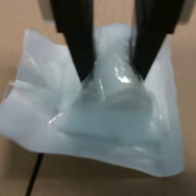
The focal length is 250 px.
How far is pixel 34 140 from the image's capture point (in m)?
0.105

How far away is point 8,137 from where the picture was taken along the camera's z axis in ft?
0.357

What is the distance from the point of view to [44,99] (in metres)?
0.115

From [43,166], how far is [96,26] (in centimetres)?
10.4

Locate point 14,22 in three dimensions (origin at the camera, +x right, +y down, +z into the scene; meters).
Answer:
(-0.057, -0.052, 0.174)

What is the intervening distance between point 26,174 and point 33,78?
0.045 meters

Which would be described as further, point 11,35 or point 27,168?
point 11,35

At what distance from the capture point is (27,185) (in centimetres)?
9.6

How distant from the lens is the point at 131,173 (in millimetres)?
99

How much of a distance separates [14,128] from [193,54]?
109 mm

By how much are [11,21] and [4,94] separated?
70mm

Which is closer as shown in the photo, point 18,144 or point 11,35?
point 18,144

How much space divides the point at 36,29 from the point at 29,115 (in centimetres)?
7.9

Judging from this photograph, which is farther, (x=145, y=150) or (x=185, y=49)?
(x=185, y=49)

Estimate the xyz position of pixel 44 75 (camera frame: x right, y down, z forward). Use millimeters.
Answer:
(-26, -11, 124)

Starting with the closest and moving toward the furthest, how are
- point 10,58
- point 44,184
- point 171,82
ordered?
point 44,184 < point 171,82 < point 10,58

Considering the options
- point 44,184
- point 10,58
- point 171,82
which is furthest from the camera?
point 10,58

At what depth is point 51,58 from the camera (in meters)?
0.133

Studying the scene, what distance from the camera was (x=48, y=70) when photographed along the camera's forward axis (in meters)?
0.127

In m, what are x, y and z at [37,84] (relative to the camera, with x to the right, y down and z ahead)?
(-0.029, -0.006, 0.120)

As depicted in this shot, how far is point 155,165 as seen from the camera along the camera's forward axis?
0.101 metres

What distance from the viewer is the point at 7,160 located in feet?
0.339
